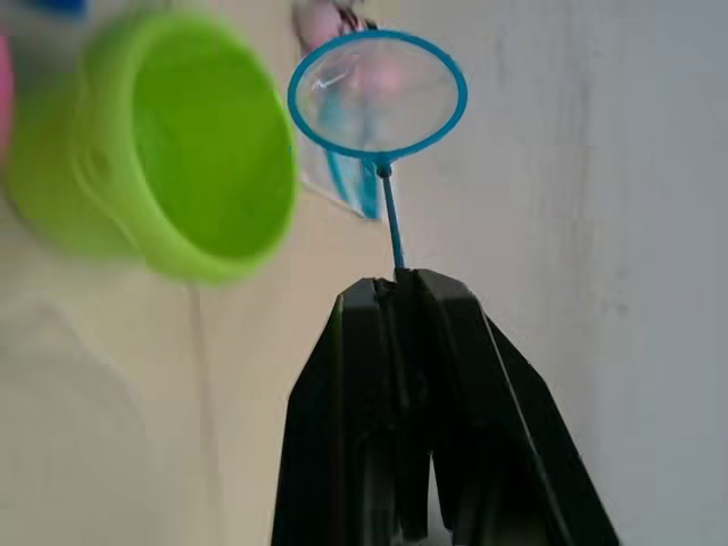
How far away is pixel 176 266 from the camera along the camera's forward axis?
0.536 ft

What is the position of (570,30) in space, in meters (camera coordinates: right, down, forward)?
(0.284, -0.328, 0.601)

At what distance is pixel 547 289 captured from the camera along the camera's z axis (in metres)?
0.640

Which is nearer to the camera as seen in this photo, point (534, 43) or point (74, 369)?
point (74, 369)

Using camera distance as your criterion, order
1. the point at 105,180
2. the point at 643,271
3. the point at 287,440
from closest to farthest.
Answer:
1. the point at 287,440
2. the point at 105,180
3. the point at 643,271

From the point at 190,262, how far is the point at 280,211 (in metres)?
0.071

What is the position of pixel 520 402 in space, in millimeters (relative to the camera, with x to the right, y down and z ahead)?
(21, 18, 60)

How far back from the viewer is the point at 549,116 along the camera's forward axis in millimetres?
619

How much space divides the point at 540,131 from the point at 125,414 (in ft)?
1.994

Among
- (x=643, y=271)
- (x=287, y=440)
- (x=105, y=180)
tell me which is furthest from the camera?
(x=643, y=271)

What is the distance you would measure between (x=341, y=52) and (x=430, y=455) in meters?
0.169

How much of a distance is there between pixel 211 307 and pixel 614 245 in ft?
1.789

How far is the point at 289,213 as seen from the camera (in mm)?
224

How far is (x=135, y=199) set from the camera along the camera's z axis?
0.144 metres

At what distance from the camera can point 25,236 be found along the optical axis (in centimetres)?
19.1

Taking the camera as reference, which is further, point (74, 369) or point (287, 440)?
point (74, 369)

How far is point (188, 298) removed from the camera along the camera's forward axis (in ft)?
0.912

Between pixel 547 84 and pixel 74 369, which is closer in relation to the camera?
pixel 74 369

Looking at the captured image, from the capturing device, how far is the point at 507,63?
63.3 centimetres

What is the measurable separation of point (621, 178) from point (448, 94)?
1.693ft

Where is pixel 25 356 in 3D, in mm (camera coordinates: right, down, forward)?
(-146, 38, 190)

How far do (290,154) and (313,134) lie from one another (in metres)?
0.042

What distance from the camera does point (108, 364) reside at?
223 millimetres
